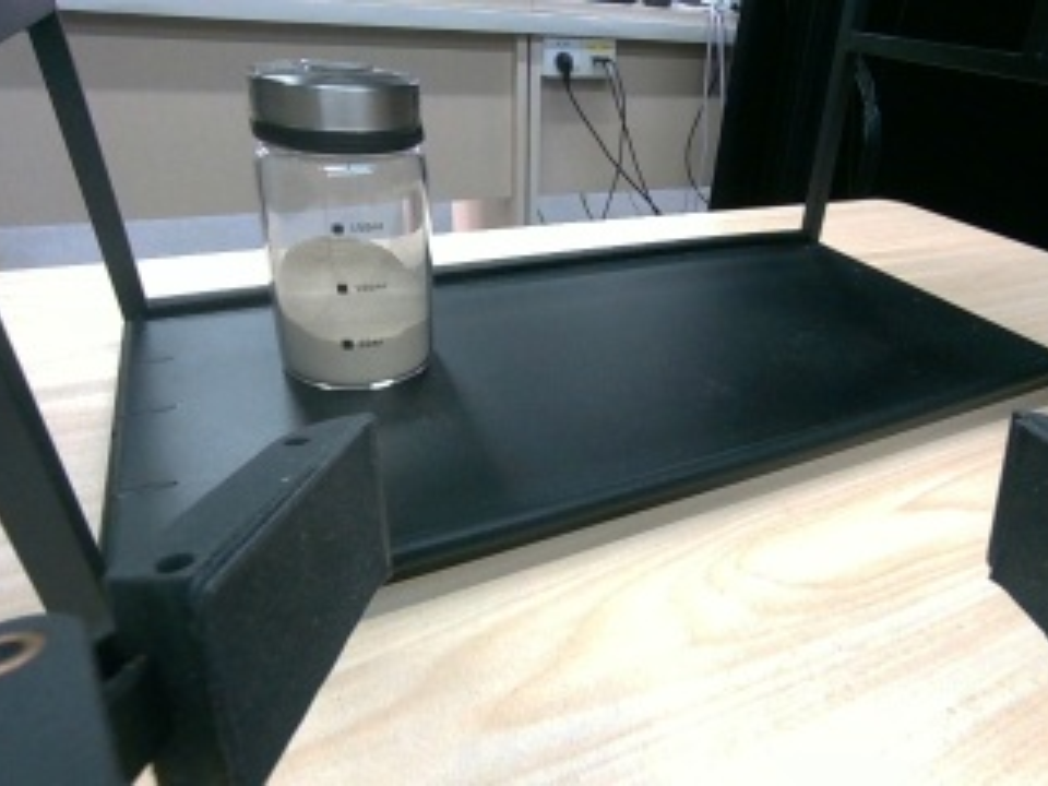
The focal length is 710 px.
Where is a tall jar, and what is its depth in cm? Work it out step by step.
Pixel: (335, 109)
Edge pixels: (265, 230), (428, 215)
Apparent size = √((428 − 265)² + (230 − 215)²) = 164 px
Physical size ≈ 5.5 cm
Depth = focal length × physical size ÷ apparent size = 710 × 5.5 ÷ 164 = 23.8 cm
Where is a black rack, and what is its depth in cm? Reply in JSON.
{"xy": [650, 368], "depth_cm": 30.6}
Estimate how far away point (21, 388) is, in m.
0.127
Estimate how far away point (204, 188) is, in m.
1.391
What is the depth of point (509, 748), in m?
0.159
